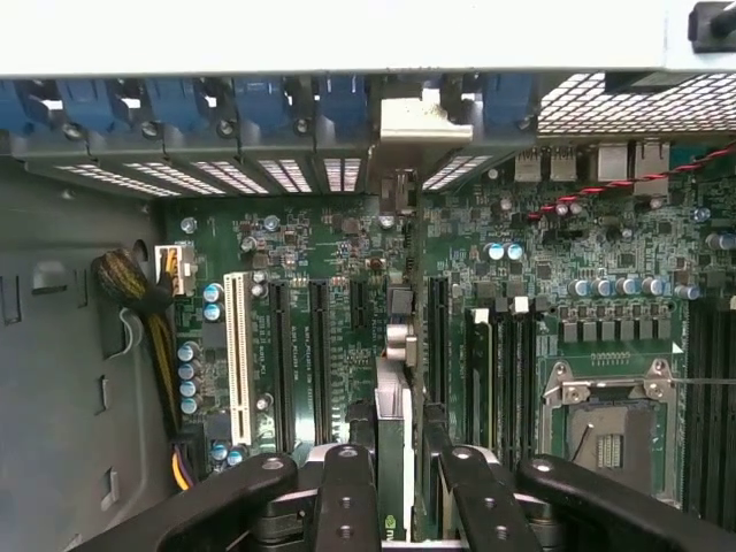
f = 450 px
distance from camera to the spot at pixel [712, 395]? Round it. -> 24 centimetres
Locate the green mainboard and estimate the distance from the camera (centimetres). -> [598, 246], 24 centimetres
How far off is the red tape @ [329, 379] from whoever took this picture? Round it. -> not in this picture
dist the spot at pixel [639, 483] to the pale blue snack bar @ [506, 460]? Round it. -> not in view
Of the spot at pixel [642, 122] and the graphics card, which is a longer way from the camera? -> the spot at pixel [642, 122]
